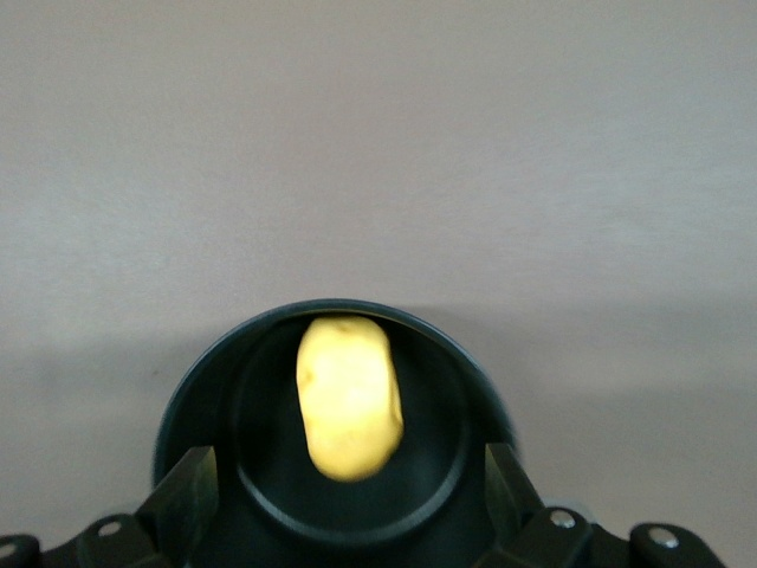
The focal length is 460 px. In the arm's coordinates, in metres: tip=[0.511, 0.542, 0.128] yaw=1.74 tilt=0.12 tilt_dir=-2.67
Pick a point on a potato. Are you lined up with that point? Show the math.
Potato: at (348, 391)
Spot straight below the gripper: (364, 400)
Error right in the image ~ -0.008 m
Error up in the image ~ 0.004 m
Image right, in the arm's axes = (cos(yaw), sin(yaw)) = (cos(1.74), sin(1.74)) = (-0.168, 0.986)
Image up, in the arm's axes = (-sin(yaw), cos(yaw)) = (-0.986, -0.168)
Move = error right * image right + error up * image up = -0.008 * (-0.168, 0.986) + 0.004 * (-0.986, -0.168) = (-0.003, -0.009) m
Goal = tip + move = (0.511, 0.542) + (-0.003, -0.009) = (0.508, 0.533) m
Distance to move = sqrt((-0.003)**2 + (-0.009)**2) = 0.009 m
Lined up (within 0.02 m)? 0.009 < 0.02, so yes
